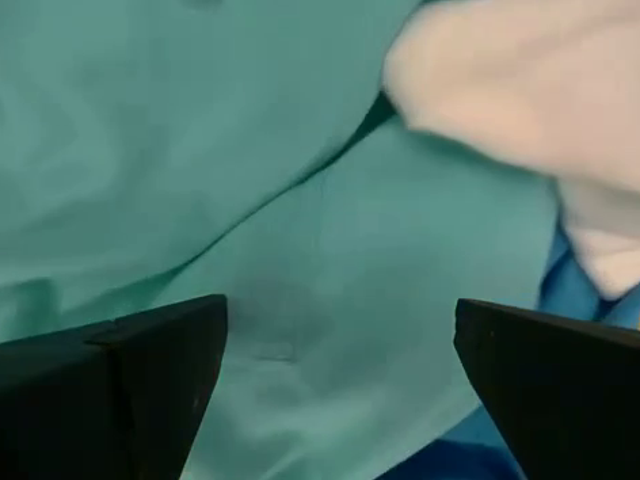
The distance from the camera to point (351, 71) is 11.8 cm.
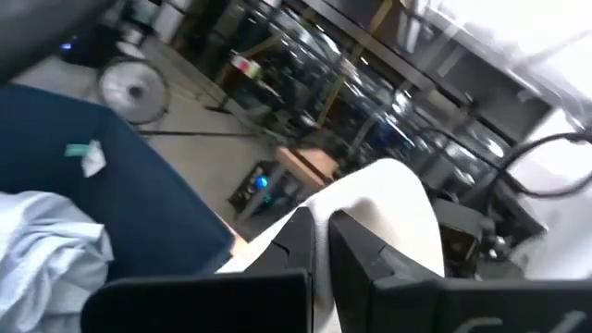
The distance from the camera to the bin wall at (102, 185) is 40.0 cm.
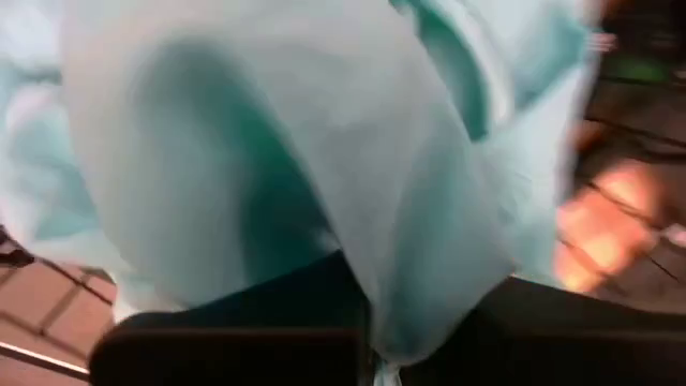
The distance from the camera to point (622, 183) is 24.7 cm.
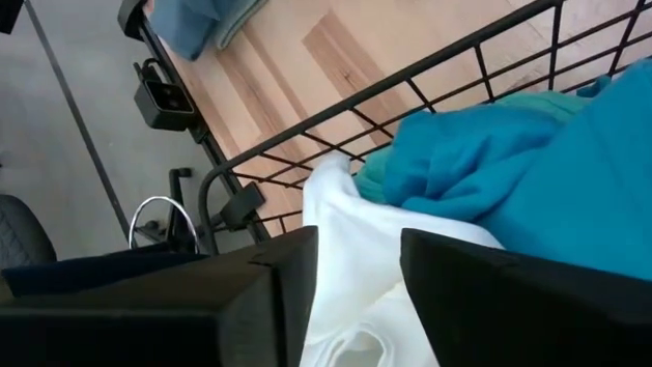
The distance from the camera to point (158, 139) is 183.3 cm.
